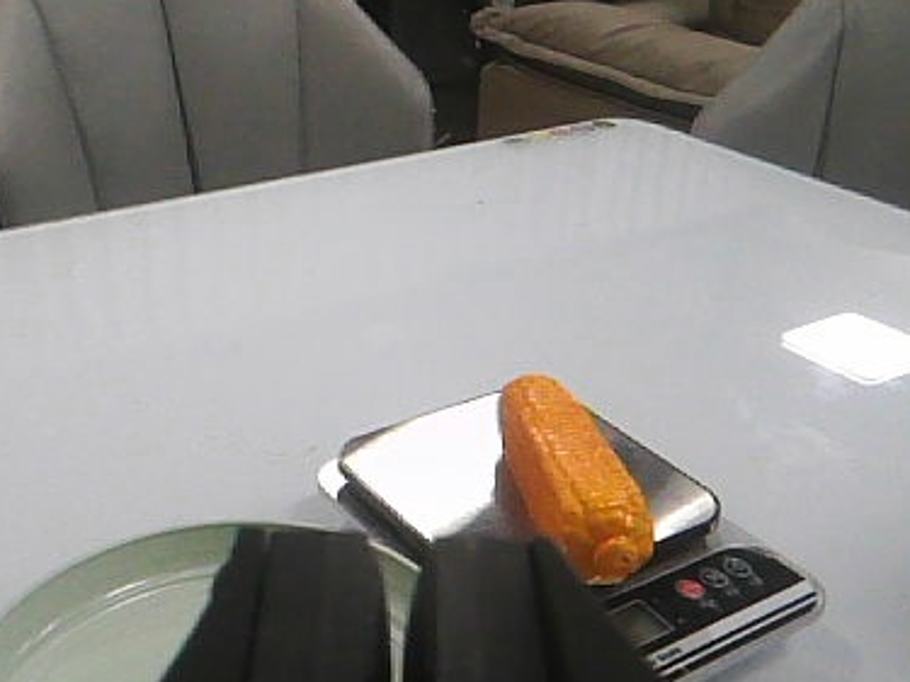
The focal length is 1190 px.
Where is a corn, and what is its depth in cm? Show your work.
Pixel: (578, 489)
Opposite edges: (527, 508), (611, 450)
Size in the image = sqrt((611 - 527)^2 + (508 - 450)^2) = 102 px
Actual size: about 4.3 cm
Distance = focal length * actual size / size in the image = 1190 * 4.3 / 102 = 50.2 cm
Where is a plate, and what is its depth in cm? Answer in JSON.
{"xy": [54, 678], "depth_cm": 46.6}
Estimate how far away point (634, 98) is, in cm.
177.2
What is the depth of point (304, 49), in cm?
128.4
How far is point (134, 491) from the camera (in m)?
0.602
